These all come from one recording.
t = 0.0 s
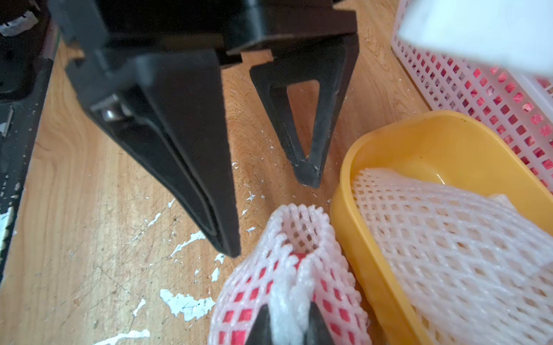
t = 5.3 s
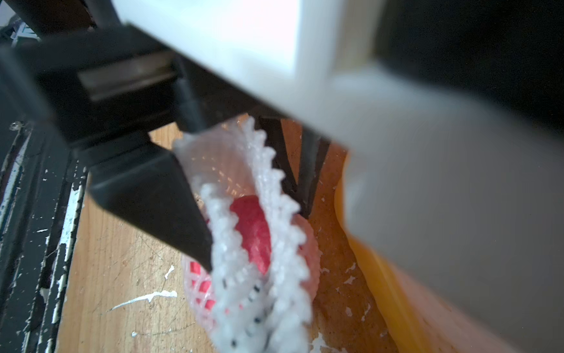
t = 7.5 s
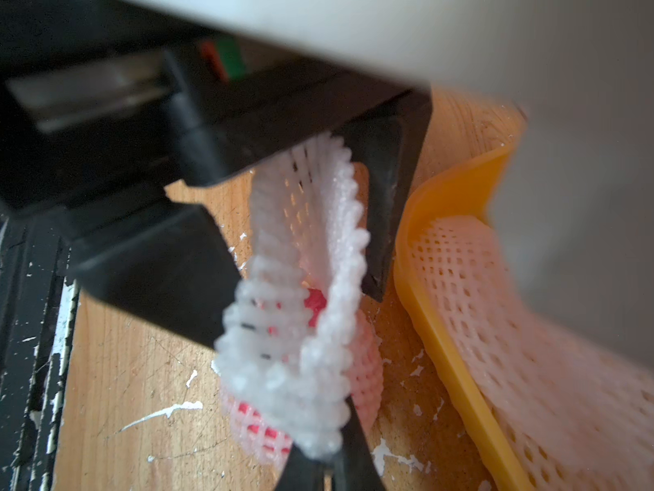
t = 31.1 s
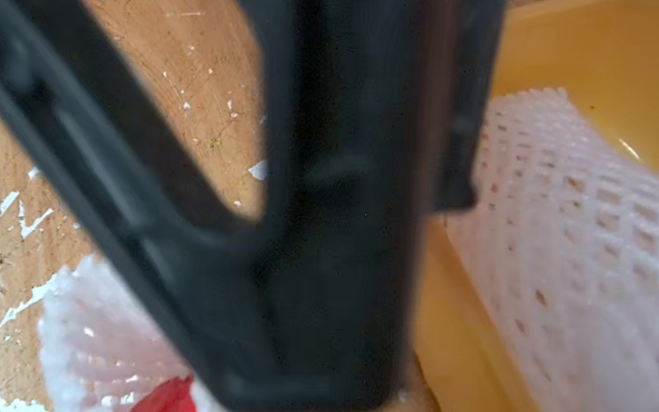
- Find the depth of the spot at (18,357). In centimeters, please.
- 17.4 cm
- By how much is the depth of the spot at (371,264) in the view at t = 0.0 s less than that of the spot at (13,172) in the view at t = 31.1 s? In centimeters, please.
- 6.0 cm
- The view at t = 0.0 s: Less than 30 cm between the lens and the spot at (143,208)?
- Yes
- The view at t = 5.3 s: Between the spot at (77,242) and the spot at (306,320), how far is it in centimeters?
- 21.8 cm
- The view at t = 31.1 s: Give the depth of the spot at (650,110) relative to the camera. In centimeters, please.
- 26.0 cm
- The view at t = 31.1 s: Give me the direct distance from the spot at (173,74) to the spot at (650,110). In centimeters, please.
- 20.5 cm
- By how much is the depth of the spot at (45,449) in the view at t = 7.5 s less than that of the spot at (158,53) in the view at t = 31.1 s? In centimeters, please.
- 7.7 cm
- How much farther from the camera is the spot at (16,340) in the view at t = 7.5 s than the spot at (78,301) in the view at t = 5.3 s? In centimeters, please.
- 3.3 cm
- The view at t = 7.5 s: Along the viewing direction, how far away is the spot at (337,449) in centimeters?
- 6.7 cm
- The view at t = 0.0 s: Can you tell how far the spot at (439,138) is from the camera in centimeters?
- 22.3 cm
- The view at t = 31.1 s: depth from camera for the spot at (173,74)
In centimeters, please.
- 25.0 cm
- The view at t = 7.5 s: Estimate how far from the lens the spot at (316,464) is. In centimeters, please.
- 6.3 cm
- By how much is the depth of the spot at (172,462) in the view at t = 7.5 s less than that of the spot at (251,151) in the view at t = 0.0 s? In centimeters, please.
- 6.7 cm
